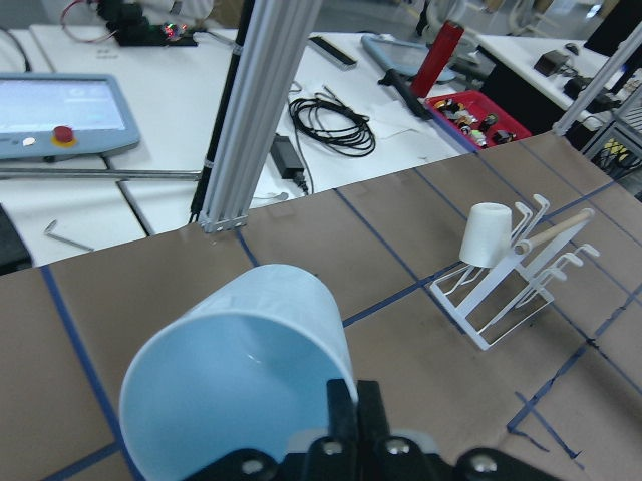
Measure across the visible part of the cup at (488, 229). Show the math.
Actual size ≈ 9.7 cm
Edge pixels: (480, 267), (495, 204)
Apparent size = sqrt((495 - 480)^2 + (267 - 204)^2) = 65 px
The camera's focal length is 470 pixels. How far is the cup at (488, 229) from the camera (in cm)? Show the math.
Distance = focal length * actual size / apparent size = 470 * 9.7 / 65 = 70.1 cm
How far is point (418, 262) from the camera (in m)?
0.806
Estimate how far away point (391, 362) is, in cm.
64.1
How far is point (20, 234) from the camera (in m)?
0.641
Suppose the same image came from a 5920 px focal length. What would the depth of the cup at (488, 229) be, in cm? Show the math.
Distance = focal length * actual size / apparent size = 5920 * 9.7 / 65 = 883.4 cm
